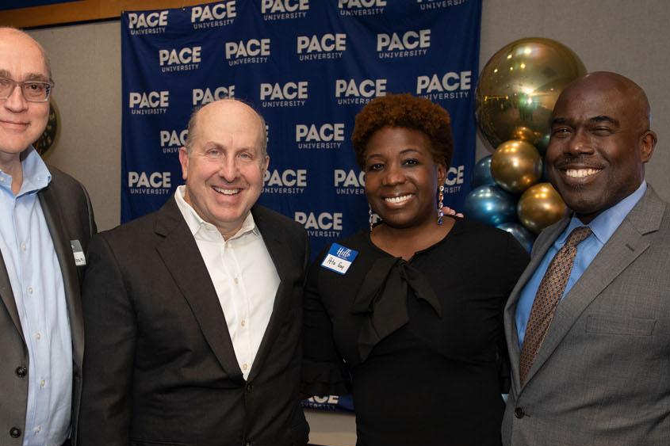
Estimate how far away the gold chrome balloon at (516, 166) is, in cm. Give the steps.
Edge pixels: (516, 139), (516, 194)
Real span ≈ 24.2 cm
Apparent span = 194 - 139 = 55 px
Focal length ≈ 970 px
Distance from the camera = focal length × real span / apparent span = 970 × 24.2 / 55 = 426.8 cm
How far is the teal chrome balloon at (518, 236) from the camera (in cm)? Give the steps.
Edge pixels: (500, 224), (532, 249)
Real span ≈ 18.1 cm
Apparent span = √((532 - 500)² + (249 - 224)²) = 41 px
Distance from the camera = focal length × real span / apparent span = 970 × 18.1 / 41 = 428.2 cm
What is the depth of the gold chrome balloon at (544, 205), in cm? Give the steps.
Edge pixels: (520, 222), (560, 195)
Real span ≈ 20.8 cm
Apparent span = √((560 - 520)² + (222 - 195)²) = 48 px
Distance from the camera = focal length × real span / apparent span = 970 × 20.8 / 48 = 420.3 cm
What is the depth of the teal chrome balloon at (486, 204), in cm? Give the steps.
Edge pixels: (463, 204), (516, 204)
Real span ≈ 23.8 cm
Apparent span = 516 - 463 = 53 px
Distance from the camera = focal length × real span / apparent span = 970 × 23.8 / 53 = 435.6 cm
